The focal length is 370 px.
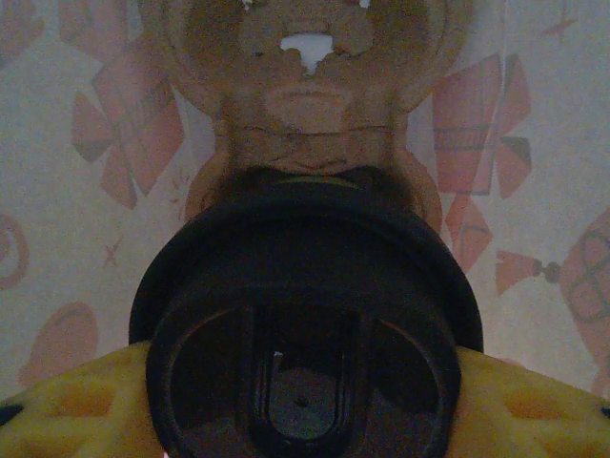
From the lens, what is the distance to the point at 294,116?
11.1cm

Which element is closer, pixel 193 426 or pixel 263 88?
pixel 193 426

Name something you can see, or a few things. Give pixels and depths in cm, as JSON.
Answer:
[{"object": "coffee", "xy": [305, 277], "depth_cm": 6.5}, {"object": "carrier", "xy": [310, 106], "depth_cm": 11.0}]

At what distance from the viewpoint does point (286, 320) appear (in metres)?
0.078

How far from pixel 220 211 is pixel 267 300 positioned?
25 mm

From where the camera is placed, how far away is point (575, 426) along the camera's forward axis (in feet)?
0.194

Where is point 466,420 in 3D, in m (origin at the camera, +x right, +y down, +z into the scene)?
(0.032, 0.040, 0.076)

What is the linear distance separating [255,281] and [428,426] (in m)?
0.046

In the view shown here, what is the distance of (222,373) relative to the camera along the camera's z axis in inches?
2.95

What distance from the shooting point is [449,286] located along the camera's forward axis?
8.5 cm

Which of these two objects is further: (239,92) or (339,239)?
(239,92)

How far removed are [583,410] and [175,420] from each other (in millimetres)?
75

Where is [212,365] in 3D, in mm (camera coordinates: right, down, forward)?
(-19, 28, 74)

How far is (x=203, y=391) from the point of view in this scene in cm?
7.4

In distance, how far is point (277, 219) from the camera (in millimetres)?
80

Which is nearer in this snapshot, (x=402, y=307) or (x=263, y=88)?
(x=402, y=307)

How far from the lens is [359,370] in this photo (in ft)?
0.243
